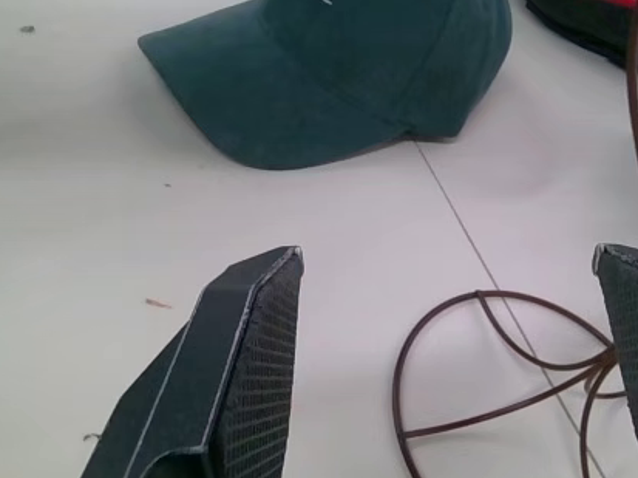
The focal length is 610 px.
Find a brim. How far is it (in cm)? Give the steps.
Pixel: (254, 102)
Edges: (217, 148), (294, 59)
Size in the image = √((294 - 217)² + (148 - 59)²) = 118 px
True size ≈ 7.2 cm
Distance = focal length × true size / size in the image = 610 × 7.2 / 118 = 37.2 cm
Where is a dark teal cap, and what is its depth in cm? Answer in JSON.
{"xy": [374, 40], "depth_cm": 36.7}
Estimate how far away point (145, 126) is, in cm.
36.7
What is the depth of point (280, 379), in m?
0.083
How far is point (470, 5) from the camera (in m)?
0.389
